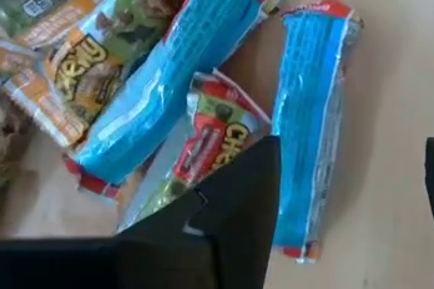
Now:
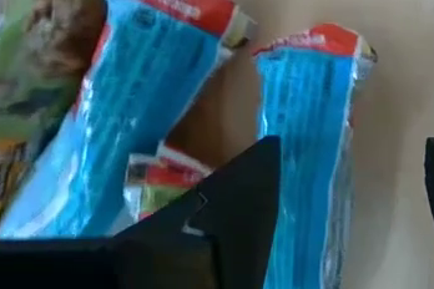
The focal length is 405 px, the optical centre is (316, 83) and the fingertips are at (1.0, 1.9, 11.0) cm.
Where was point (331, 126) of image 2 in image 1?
[329, 59]
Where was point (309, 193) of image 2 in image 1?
[310, 111]
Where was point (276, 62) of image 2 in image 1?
[296, 19]
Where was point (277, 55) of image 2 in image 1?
[297, 15]
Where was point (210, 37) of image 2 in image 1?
[255, 1]
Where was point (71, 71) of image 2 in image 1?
[164, 16]
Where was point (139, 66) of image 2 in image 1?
[209, 12]
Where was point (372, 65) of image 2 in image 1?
[359, 28]
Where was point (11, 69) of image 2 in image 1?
[130, 8]
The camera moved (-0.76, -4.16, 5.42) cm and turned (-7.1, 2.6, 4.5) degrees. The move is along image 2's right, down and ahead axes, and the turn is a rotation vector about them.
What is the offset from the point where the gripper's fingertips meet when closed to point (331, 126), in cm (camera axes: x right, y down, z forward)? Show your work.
In image 1: (329, 59)
Lens distortion: small
Without the rotation = (329, 59) rotated by (7.1, -2.6, -4.5) degrees = (307, 8)
Shift in y = 8 − 126 = -118 px
Pixels from centre = 8 − 83 = -75 px
Depth = (focal length × move down − pixels from centre × move ahead) / shift = (405 × (-4.16) − (-75) × 5.42) / (-118) = (-1684.8 − (-406.5)) / (-118) = -1278.3 / (-118) = 10.8 cm
Right of the camera = (x − centre x) × depth / focal length = (331 − 316) × 10.8 / 405 = 0.4 cm
Down from the camera = (y − centre y) × depth / focal length = (126 − 83) × 10.8 / 405 = 1.1 cm
From the fingertips = (right, down, depth) − fingertips = (0.4, 1.1, 10.8) − (1.0, 1.9, 11.0) = (-0.6, -0.8, -0.2) cm
If I closed now, would that point be between the fingertips? yes
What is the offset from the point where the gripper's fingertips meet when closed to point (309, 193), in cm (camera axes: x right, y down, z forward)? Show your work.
In image 1: (310, 111)
Lens distortion: small
Without the rotation = (310, 111) rotated by (7.1, -2.6, -4.5) degrees = (292, 62)
Shift in y = 62 − 193 = -131 px
Pixels from centre = 62 − 83 = -21 px
Depth = (focal length × move down − pixels from centre × move ahead) / shift = (405 × (-4.16) − (-21) × 5.42) / (-131) = (-1684.8 − (-113.82)) / (-131) = -1570.98 / (-131) = 12.0 cm
Right of the camera = (x − centre x) × depth / focal length = (309 − 316) × 12.0 / 405 = -0.2 cm
Down from the camera = (y − centre y) × depth / focal length = (193 − 83) × 12.0 / 405 = 3.3 cm
From the fingertips = (right, down, depth) − fingertips = (-0.2, 3.3, 12.0) − (1.0, 1.9, 11.0) = (-1.2, 1.4, 1.0) cm
If I closed now, would that point be between the fingertips? maybe
